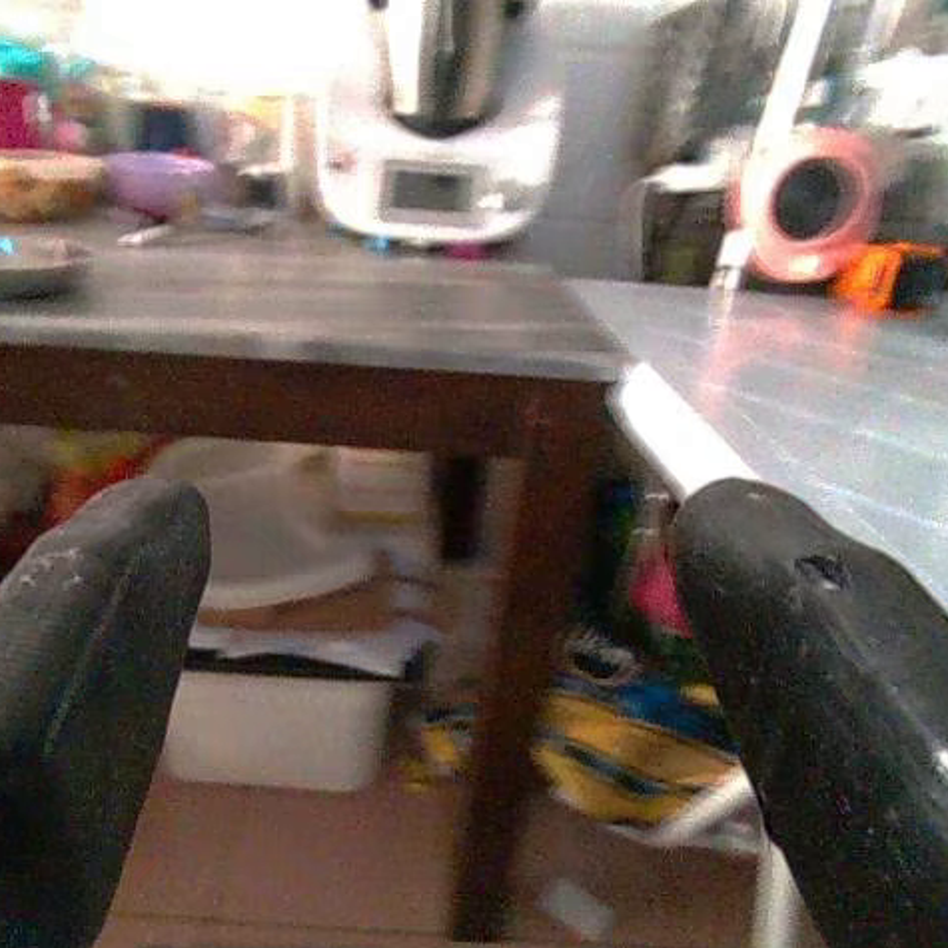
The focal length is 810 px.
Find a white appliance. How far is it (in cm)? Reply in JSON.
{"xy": [462, 180], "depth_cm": 93.0}
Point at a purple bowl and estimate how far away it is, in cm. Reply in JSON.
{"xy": [146, 180], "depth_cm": 100.2}
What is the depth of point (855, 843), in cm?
6.5
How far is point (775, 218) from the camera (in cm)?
84.0
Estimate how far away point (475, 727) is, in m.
0.798
